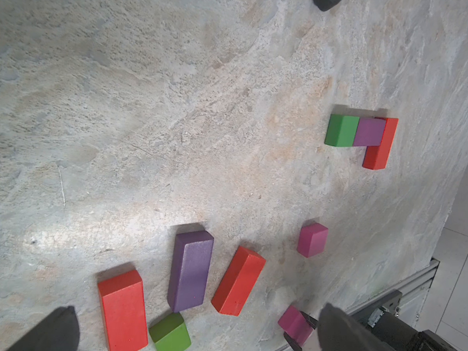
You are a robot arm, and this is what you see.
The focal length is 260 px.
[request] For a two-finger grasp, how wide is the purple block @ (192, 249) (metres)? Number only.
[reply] 0.031
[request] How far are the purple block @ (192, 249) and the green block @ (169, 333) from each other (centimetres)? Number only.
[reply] 7.2
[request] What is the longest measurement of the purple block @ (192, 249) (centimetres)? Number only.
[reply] 6.2
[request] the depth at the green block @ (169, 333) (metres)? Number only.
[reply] 0.214
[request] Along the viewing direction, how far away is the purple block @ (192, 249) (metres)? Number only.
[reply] 0.201
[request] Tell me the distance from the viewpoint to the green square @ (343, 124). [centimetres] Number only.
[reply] 25.9
